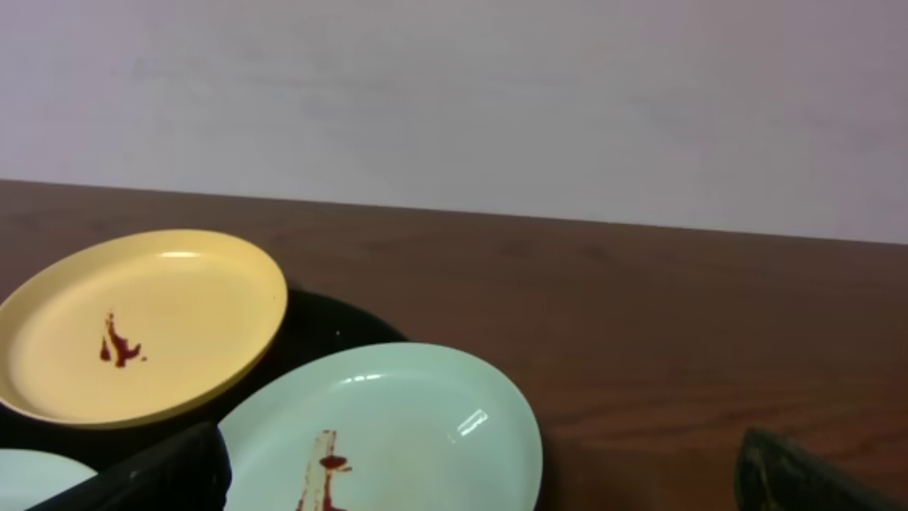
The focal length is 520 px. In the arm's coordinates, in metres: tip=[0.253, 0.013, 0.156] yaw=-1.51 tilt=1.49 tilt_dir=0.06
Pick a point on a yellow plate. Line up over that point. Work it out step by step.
Yellow plate: at (138, 326)
Spot straight below the gripper: below the image
Error right in the image ≈ -0.238 m
Error up in the image ≈ 0.234 m
Image right, in the arm's axes = (cos(yaw), sin(yaw)) = (cos(-1.51), sin(-1.51)) = (0.061, -0.998)
Image up, in the arm's axes = (-sin(yaw), cos(yaw)) = (0.998, 0.061)
Move = error right · image right + error up · image up = -0.238 · (0.061, -0.998) + 0.234 · (0.998, 0.061) = (0.219, 0.252) m
Goal = tip + move = (0.253, 0.013) + (0.219, 0.252) = (0.472, 0.265) m
Distance to move = √(0.219² + 0.252²) = 0.334 m
Lined up before the move (within 0.02 m)? 0.334 ≥ 0.02, so no
